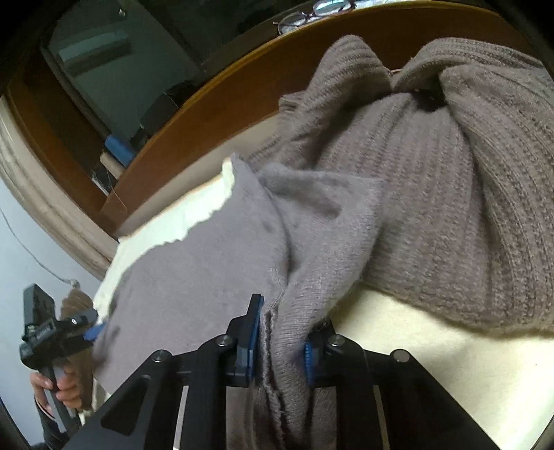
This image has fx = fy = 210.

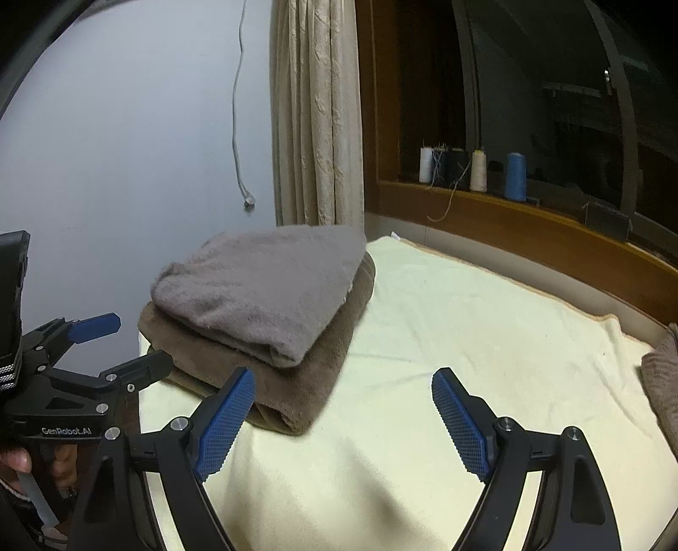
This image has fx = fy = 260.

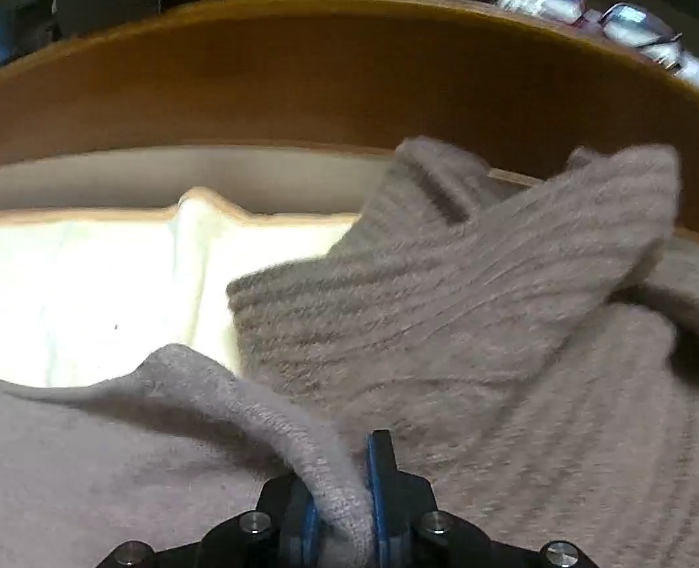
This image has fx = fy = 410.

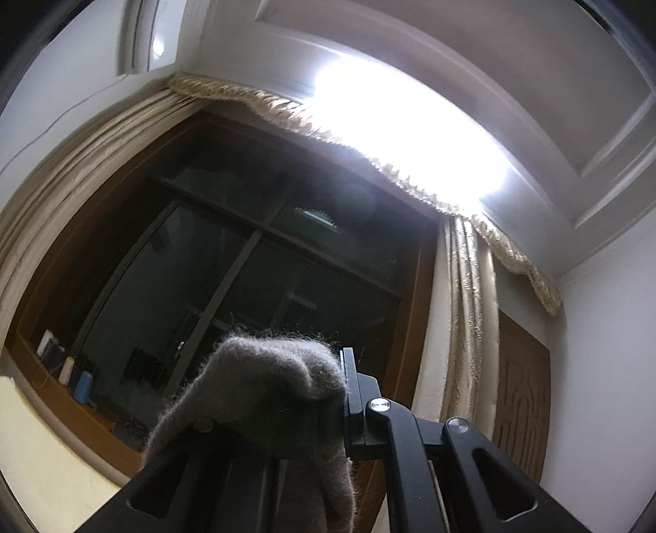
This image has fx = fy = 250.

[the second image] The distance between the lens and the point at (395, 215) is 738 mm.
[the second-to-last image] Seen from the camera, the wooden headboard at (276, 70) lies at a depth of 255 mm.
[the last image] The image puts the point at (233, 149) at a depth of 1177 mm.
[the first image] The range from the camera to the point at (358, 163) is 141 mm.
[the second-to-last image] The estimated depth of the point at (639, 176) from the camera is 135 mm.
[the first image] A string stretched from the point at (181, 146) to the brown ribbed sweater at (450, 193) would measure 449 mm.
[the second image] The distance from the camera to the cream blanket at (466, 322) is 315 mm.
